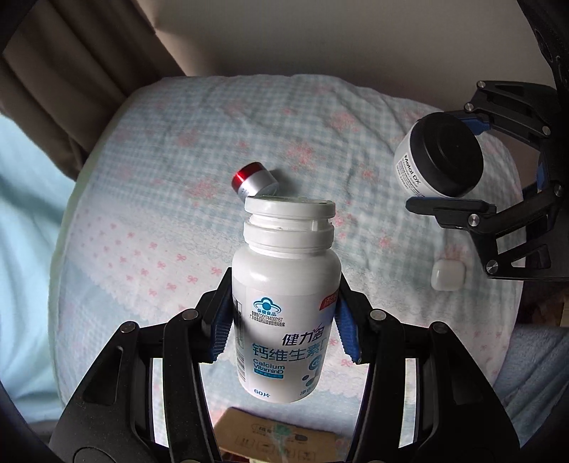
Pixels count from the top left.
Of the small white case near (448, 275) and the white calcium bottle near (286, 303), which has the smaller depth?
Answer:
the white calcium bottle
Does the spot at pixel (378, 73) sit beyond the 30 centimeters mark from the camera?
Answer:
yes
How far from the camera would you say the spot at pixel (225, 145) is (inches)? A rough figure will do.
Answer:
about 13 inches
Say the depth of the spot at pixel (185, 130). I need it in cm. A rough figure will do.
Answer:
about 36 centimeters
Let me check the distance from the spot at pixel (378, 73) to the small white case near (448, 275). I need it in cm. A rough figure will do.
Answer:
about 49 centimeters
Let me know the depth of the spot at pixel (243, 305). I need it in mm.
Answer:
about 83 millimeters
